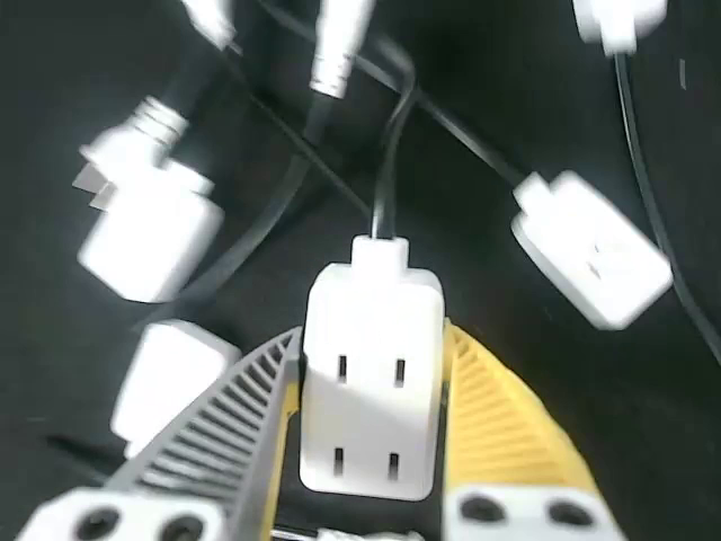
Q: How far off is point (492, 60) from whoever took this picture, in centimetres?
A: 21.6 cm
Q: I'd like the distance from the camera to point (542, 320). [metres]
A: 0.206 m
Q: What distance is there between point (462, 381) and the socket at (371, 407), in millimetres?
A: 24 mm
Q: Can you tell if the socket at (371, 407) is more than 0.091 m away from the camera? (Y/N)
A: Y
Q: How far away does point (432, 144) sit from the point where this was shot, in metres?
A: 0.217 m
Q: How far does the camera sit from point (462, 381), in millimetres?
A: 111 mm
